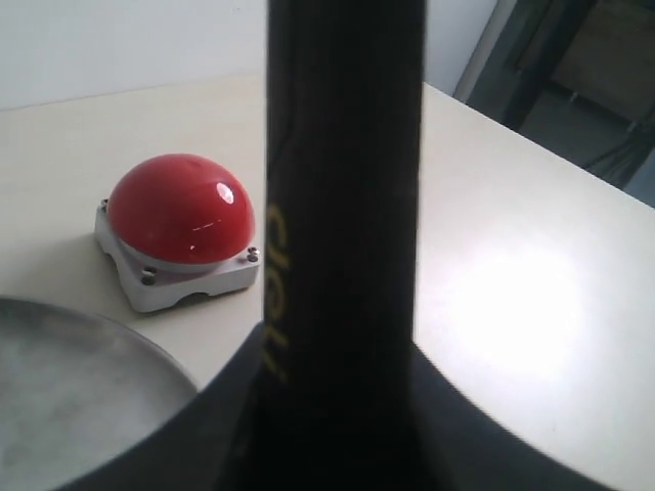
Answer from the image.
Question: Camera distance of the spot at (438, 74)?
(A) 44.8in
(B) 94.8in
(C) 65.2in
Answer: A

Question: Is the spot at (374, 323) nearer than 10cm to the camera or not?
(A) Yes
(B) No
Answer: A

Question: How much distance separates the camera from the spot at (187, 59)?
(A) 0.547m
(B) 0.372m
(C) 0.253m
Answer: A

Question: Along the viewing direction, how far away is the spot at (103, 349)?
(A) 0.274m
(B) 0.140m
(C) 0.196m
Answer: A

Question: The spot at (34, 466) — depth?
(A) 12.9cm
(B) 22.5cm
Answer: B

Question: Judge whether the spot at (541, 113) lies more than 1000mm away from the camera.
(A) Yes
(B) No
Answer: A

